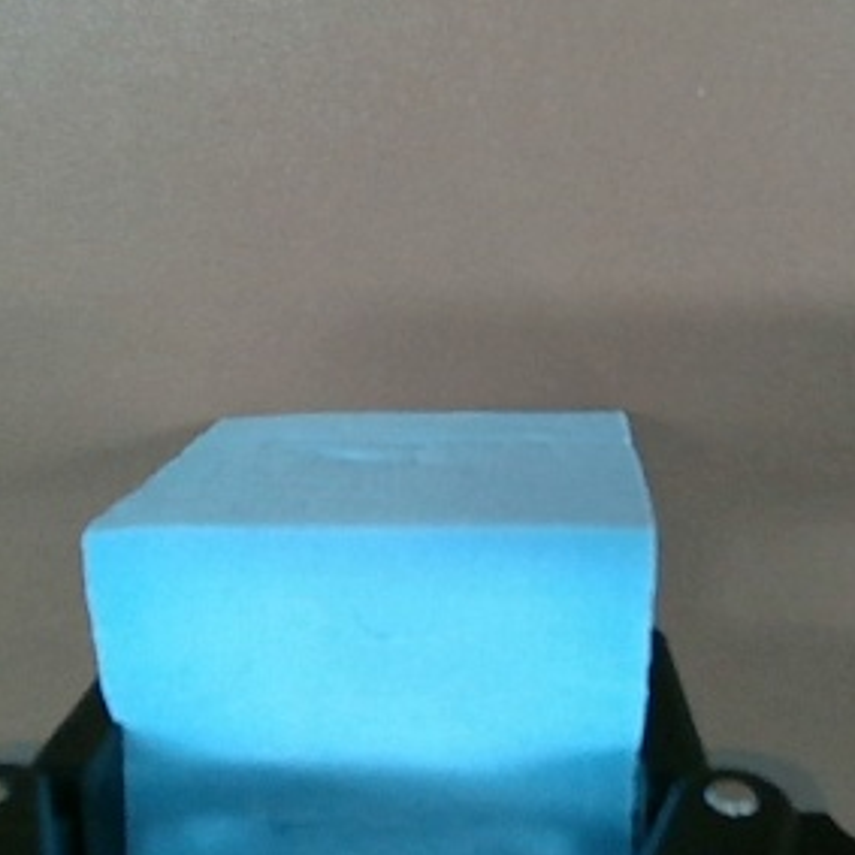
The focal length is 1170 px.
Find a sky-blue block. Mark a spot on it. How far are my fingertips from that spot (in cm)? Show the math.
Where the fingertips would meet: pixel (405, 687), depth ≈ 16.4 cm
Sky-blue block: pixel (370, 620), depth ≈ 12.0 cm
Forward = object depth − fingertip depth = 12.0 − 16.4 = -4.4 cm
Right of the fingertips ≈ -0.1 cm
Down from the fingertips ≈ -2.3 cm
Distance = √(forward² + right² + down²) = √((-4.4)² + (-0.1)² + (-2.3)²) = 5.0 cm
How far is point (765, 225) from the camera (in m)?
0.175
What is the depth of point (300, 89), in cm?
17.3
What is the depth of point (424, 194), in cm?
17.5
